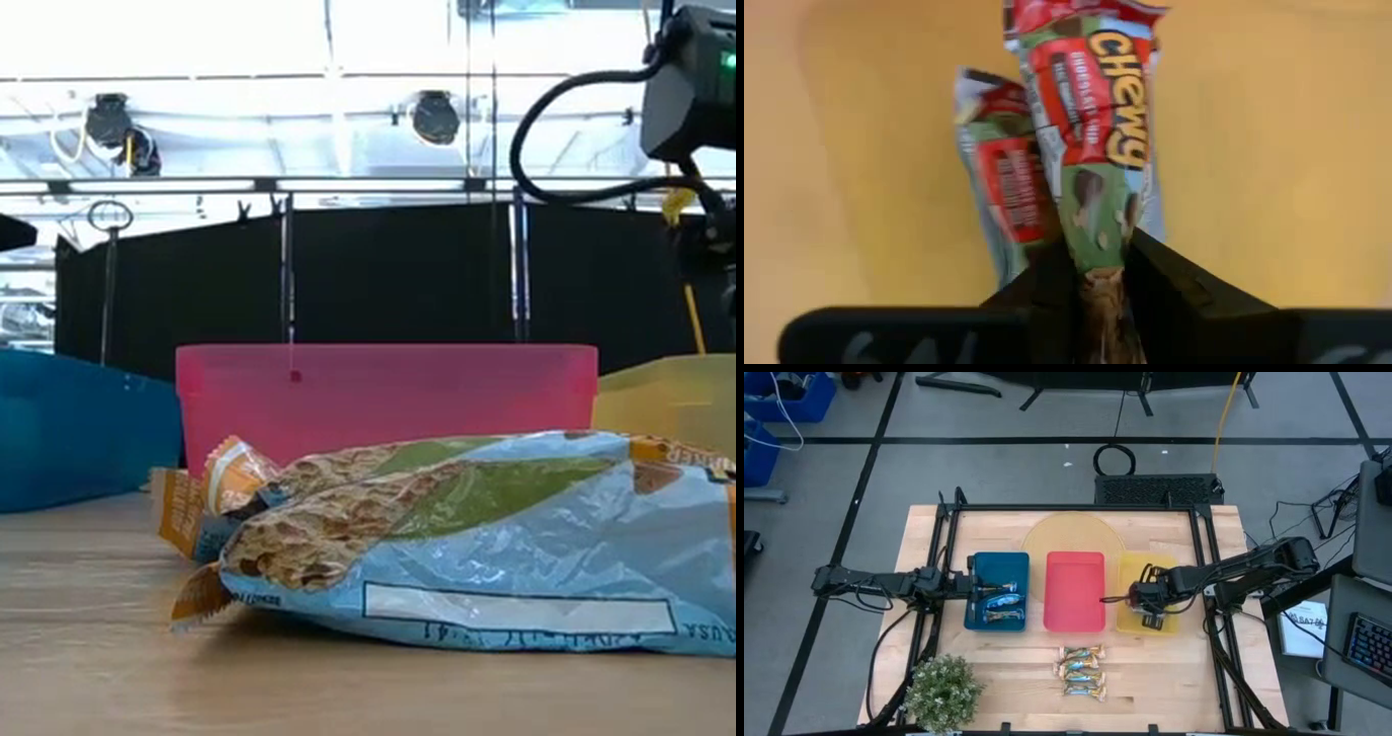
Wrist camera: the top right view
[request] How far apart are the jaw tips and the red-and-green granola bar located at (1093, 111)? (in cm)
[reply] From the end effector fingertips to the red-and-green granola bar located at (1093, 111) it is 4.7 cm.
